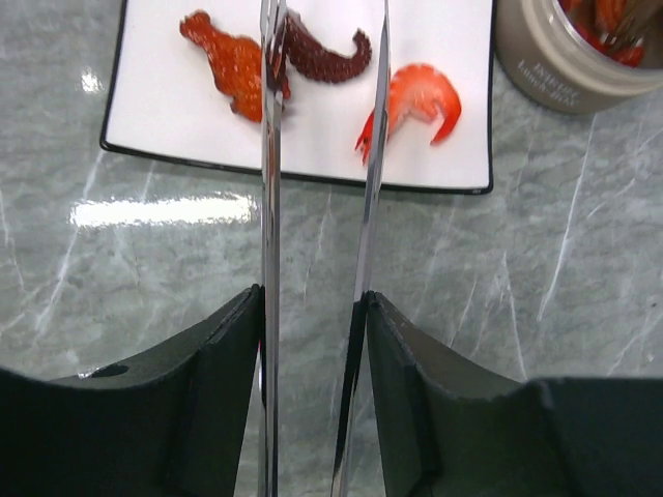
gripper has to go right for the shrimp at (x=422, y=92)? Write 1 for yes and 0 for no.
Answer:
1
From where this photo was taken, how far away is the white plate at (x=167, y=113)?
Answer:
216mm.
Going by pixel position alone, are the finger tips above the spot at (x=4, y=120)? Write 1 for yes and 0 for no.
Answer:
0.
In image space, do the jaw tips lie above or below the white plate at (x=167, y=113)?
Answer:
Below.
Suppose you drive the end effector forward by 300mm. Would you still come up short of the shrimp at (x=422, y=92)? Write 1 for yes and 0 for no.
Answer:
0
